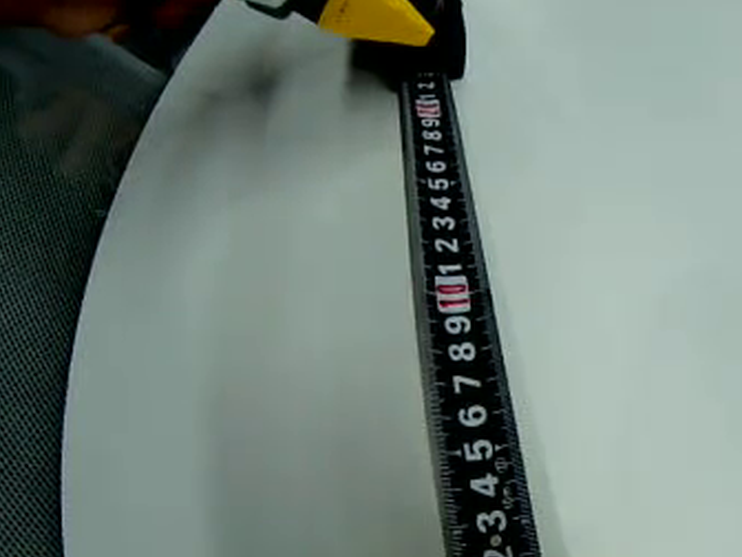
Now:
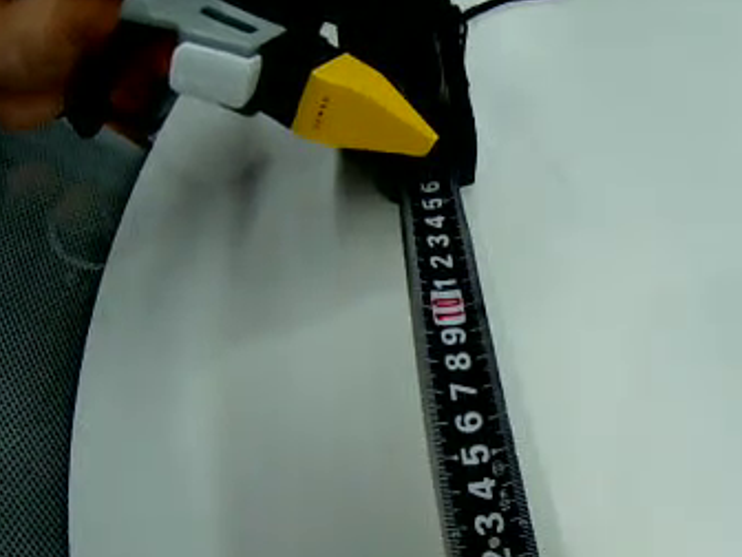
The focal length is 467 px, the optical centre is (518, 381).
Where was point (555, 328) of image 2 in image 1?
[524, 179]
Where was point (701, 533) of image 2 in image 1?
[651, 343]
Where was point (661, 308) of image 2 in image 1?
[617, 169]
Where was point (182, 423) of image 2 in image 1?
[188, 271]
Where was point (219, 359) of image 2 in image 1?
[229, 217]
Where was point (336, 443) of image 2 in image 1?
[327, 267]
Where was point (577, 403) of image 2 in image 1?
[539, 232]
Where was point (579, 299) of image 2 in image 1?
[546, 160]
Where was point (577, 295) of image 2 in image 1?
[544, 157]
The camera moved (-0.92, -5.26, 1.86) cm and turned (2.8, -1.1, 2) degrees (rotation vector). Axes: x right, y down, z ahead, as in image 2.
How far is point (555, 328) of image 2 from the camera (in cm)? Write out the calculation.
In image 1: (524, 179)
Lens distortion: too large to triangulate
Depth: about 15.5 cm
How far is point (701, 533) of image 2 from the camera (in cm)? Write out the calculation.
In image 1: (651, 343)
Lens distortion: too large to triangulate
Depth: about 12.8 cm
